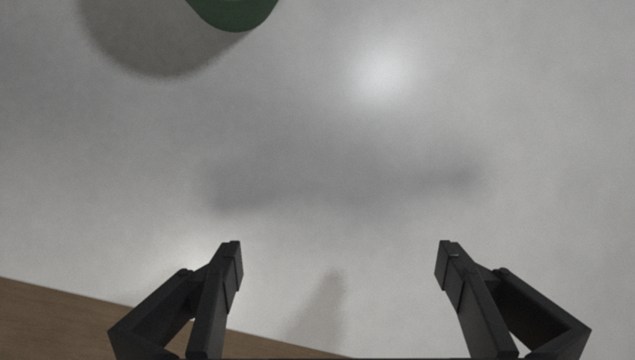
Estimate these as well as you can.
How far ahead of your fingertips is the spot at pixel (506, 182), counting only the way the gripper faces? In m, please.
Approximately 0.114 meters.
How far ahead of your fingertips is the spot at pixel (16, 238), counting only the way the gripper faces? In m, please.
Approximately 0.036 meters.
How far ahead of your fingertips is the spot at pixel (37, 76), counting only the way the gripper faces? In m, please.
Approximately 0.077 meters.
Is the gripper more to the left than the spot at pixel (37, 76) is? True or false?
False.
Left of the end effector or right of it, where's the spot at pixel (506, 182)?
Pretty sure it's right.
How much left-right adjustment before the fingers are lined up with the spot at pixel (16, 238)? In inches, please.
8.4 inches left, more or less.
